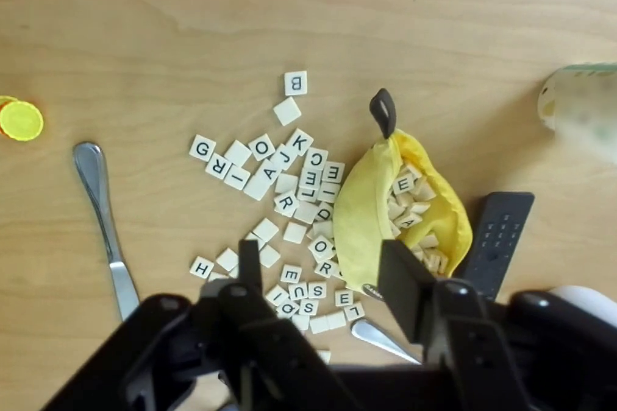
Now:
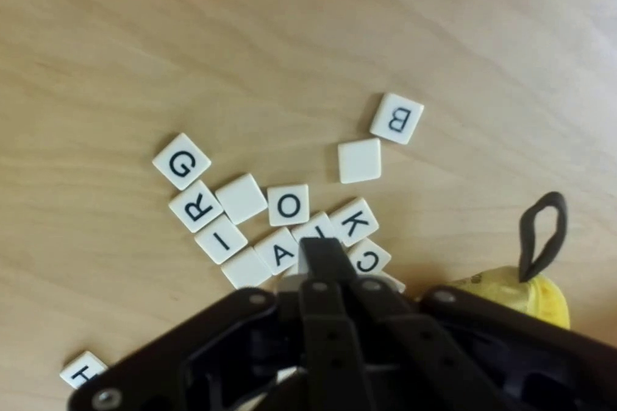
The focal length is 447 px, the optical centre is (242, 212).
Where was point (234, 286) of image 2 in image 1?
[253, 198]
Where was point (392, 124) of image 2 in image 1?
[294, 87]
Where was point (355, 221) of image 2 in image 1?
[299, 142]
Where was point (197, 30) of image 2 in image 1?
[183, 86]
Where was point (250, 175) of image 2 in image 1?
[236, 141]
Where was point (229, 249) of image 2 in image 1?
[243, 180]
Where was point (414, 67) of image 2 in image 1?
[292, 55]
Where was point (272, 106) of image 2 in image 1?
[232, 104]
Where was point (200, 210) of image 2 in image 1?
[220, 167]
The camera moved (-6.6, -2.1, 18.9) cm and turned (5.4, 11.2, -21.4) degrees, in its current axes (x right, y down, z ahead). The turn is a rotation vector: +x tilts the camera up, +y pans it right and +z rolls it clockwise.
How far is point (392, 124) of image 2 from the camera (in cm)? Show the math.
Match in image 1: (294, 87)
Lens distortion: small
With the camera's turn undone = (294, 87) rotated by (-5.4, -11.2, 21.4) degrees = (241, 142)
Disparity in x = 241 - 392 = -151 px
Pixels from centre = 241 - 242 = -1 px
Depth = (focal length * move right - pixels from centre * move ahead) / disparity = (447 * (-6.6) - (-1) * 18.9) / (-151) = (-2950.2 - (-18.9)) / (-151) = -2931.3 / (-151) = 19.4 cm
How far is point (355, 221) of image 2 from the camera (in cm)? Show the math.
Match in image 1: (299, 142)
Lens distortion: small
With the camera's turn undone = (299, 142) rotated by (-5.4, -11.2, 21.4) degrees = (227, 193)
Disparity in x = 227 - 355 = -128 px
Pixels from centre = 227 - 242 = -15 px
Depth = (focal length * move right - pixels from centre * move ahead) / disparity = (447 * (-6.6) - (-15) * 18.9) / (-128) = (-2950.2 - (-283.5)) / (-128) = -2666.7 / (-128) = 20.8 cm
